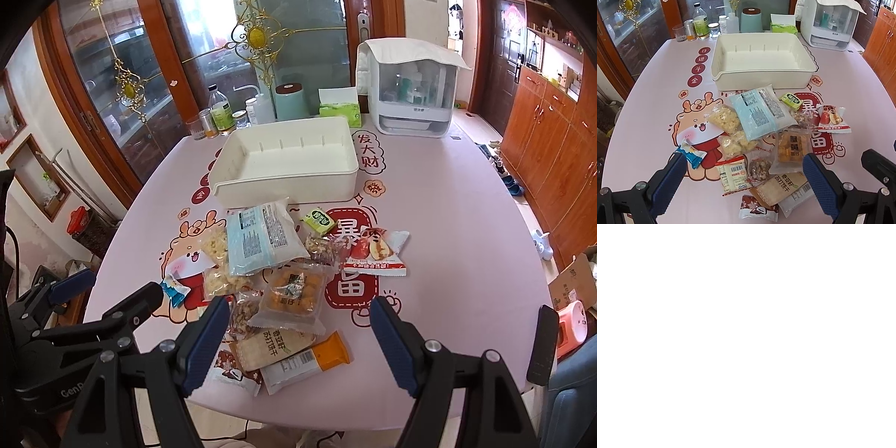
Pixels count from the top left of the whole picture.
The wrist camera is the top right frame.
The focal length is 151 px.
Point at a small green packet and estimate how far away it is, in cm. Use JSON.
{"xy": [790, 101], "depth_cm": 42.0}
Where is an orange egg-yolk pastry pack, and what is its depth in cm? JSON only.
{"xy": [790, 147], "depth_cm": 31.1}
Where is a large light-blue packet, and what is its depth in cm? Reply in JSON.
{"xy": [761, 114], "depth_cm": 35.3}
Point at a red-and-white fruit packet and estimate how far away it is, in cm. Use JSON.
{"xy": [833, 120], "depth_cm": 34.4}
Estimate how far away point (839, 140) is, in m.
0.36
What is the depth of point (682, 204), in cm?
28.2
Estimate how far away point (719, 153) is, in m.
0.36
